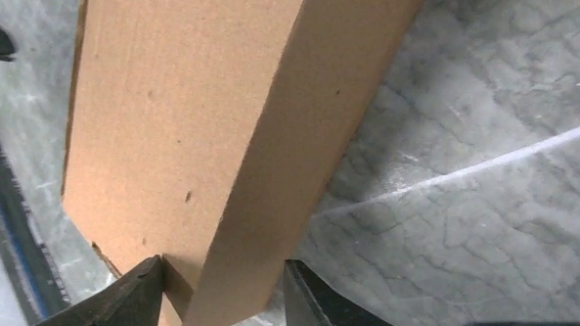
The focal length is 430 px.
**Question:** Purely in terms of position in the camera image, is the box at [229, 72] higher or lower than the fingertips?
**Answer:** In the camera image, the box at [229, 72] appears higher than the fingertips.

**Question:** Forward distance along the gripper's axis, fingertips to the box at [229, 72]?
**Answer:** About 16 millimeters along the axis.

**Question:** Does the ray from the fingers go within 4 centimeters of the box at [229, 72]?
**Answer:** no

